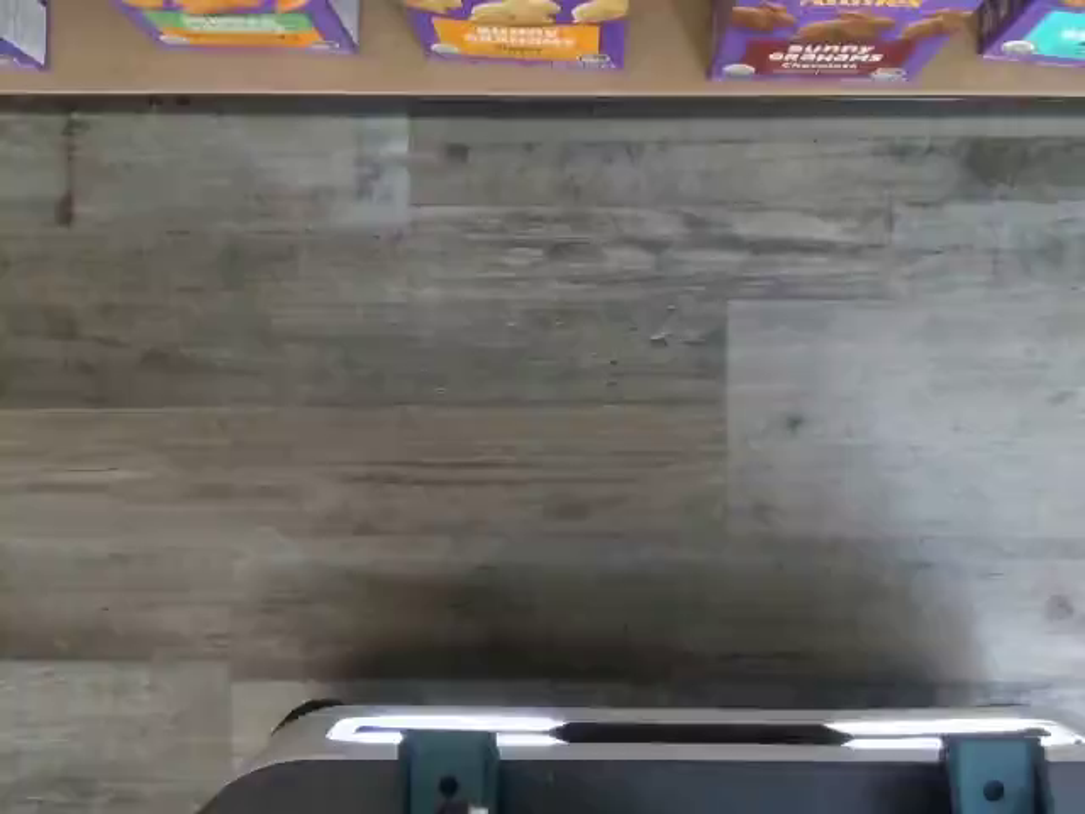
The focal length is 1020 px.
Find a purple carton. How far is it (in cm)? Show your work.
Position in the image: (551, 33)
Edge pixels: (417, 34), (624, 34)
Span in the image = 624 − 417 = 207 px
Physical span ≈ 13.6 cm
Distance from the camera = focal length × physical span / span in the image = 1020 × 13.6 / 207 = 67.0 cm
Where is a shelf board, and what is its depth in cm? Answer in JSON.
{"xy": [104, 58], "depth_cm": 73.0}
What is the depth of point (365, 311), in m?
0.796
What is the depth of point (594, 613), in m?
0.794
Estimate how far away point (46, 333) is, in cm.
80.3
